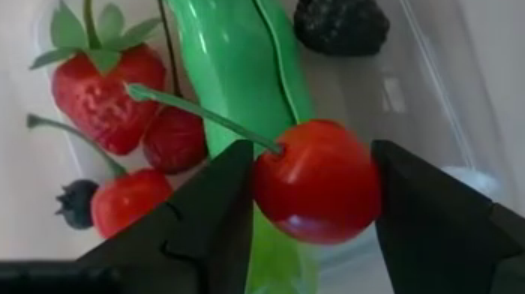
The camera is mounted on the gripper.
Should a person facing the camera turn right to look at the strawberry at (101, 101)?
yes

Turn this picture upside down. Is the strawberry at (101, 101) then on the right or left of the red cherry at (318, 176)?
right

Treated as a south-up map, would the strawberry at (101, 101) lie to the south of the blackberry at (341, 14)?
no

